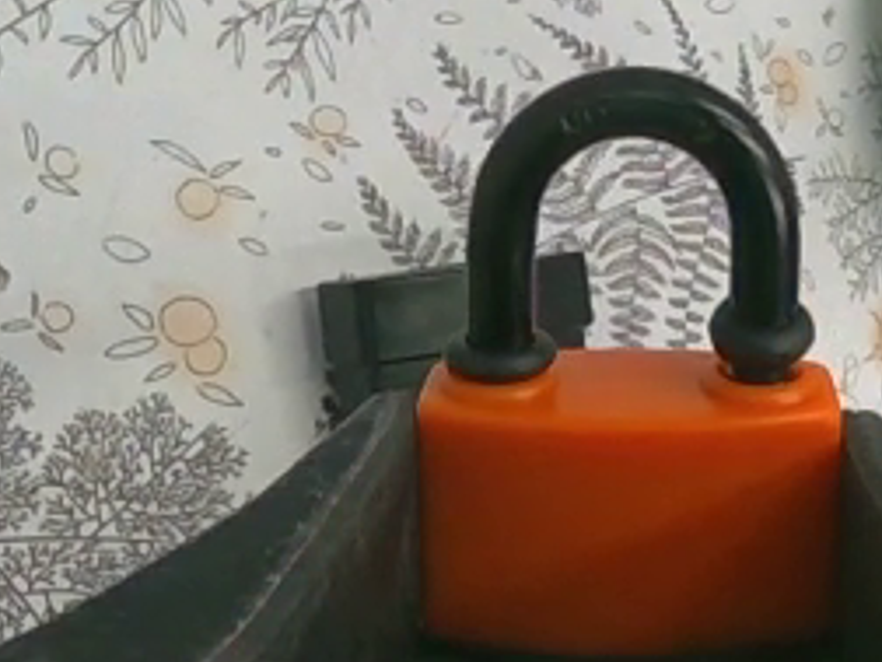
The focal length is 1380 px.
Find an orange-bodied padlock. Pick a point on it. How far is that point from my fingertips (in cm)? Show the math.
Where the fingertips would meet: pixel (632, 441), depth ≈ 14.9 cm
Orange-bodied padlock: pixel (628, 506), depth ≈ 13.0 cm
Forward = object depth − fingertip depth = 13.0 − 14.9 = -1.9 cm
Right of the fingertips ≈ 0.0 cm
Down from the fingertips ≈ 0.4 cm
Distance = √(forward² + right² + down²) = √((-1.9)² + 0.0² + 0.4²) = 1.9 cm
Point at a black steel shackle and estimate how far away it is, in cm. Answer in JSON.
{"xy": [761, 331], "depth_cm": 13.1}
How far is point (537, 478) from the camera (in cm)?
13.0
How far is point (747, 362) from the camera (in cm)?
13.1
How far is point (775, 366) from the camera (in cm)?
13.1
